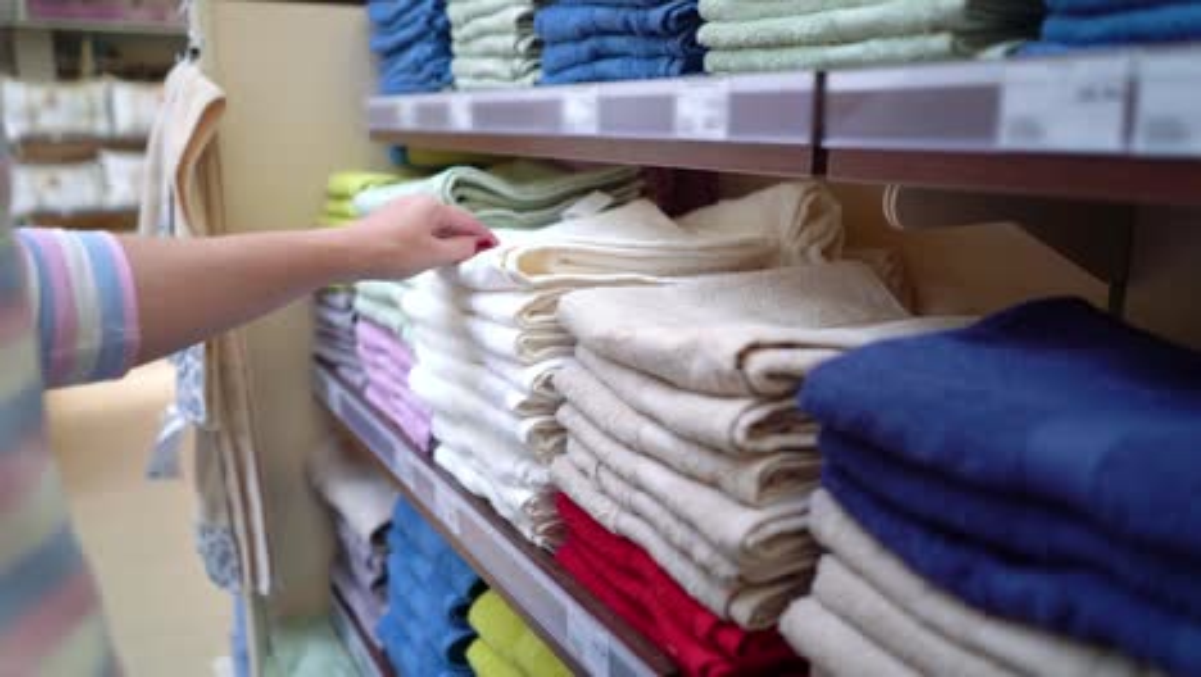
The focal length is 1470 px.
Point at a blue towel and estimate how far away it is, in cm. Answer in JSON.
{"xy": [617, 50], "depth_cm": 145.0}
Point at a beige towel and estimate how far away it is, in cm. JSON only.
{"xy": [740, 324], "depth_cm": 117.9}
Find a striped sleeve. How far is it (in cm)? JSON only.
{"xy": [80, 306], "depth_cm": 134.3}
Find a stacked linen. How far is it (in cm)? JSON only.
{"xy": [712, 421], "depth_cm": 110.5}
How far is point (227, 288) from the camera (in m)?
1.481
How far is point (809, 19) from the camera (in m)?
1.150
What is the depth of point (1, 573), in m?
1.018
